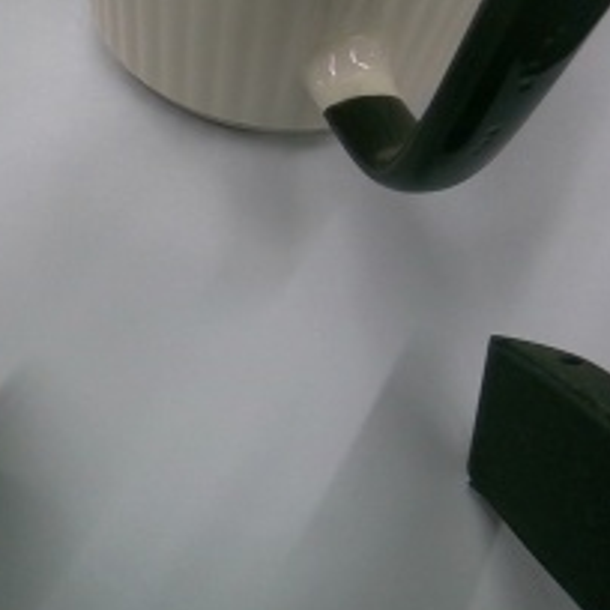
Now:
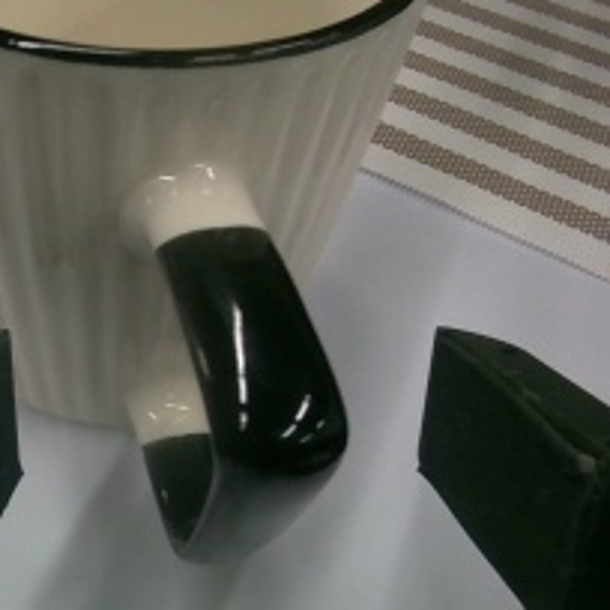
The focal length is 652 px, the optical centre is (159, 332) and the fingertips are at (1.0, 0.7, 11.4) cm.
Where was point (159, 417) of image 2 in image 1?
[342, 74]
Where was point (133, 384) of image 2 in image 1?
[315, 49]
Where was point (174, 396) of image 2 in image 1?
[357, 53]
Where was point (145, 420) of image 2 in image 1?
[326, 80]
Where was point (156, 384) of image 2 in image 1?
[340, 43]
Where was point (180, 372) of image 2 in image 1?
[371, 22]
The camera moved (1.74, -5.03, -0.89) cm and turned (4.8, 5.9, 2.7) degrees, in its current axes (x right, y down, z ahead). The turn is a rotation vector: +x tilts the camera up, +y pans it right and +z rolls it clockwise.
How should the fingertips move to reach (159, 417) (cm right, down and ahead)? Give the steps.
Same point in image 1: (342, 74)
Lens distortion: small
Without the rotation = (342, 74) rotated by (-4.8, -5.9, -2.7) degrees = (257, 134)
Disparity in y = 134 - 417 = -283 px
Pixels from centre = 134 - 332 = -198 px
Depth = (focal length × move down - pixels from centre × move ahead) / disparity = (652 × (-5.03) - (-198) × (-0.89)) / (-283) = (-3279.56 - 176.22) / (-283) = -3455.78 / (-283) = 12.2 cm
Right of the camera = (x - centre x) × depth / focal length = (159 - 159) × 12.2 / 652 = 0.0 cm
Down from the camera = (y - centre y) × depth / focal length = (417 - 332) × 12.2 / 652 = 1.6 cm
From the fingertips = (right, down, depth) - fingertips = (0.0, 1.6, 12.2) - (1.0, 0.7, 11.4) = (-1.0, 0.9, 0.8) cm
Would the fingertips close on that exact spot? maybe
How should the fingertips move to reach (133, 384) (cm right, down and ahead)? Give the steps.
Same point in image 1: (315, 49)
Lens distortion: small
Without the rotation = (315, 49) rotated by (-4.8, -5.9, -2.7) degrees = (230, 111)
Disparity in y = 111 - 384 = -273 px
Pixels from centre = 111 - 332 = -221 px
Depth = (focal length × move down - pixels from centre × move ahead) / disparity = (652 × (-5.03) - (-221) × (-0.89)) / (-273) = (-3279.56 - 196.69) / (-273) = -3476.25 / (-273) = 12.7 cm
Right of the camera = (x - centre x) × depth / focal length = (133 - 159) × 12.7 / 652 = -0.5 cm
Down from the camera = (y - centre y) × depth / focal length = (384 - 332) × 12.7 / 652 = 1.0 cm
From the fingertips = (right, down, depth) - fingertips = (-0.5, 1.0, 12.7) - (1.0, 0.7, 11.4) = (-1.5, 0.3, 1.3) cm
Would the fingertips close on that exact spot? maybe
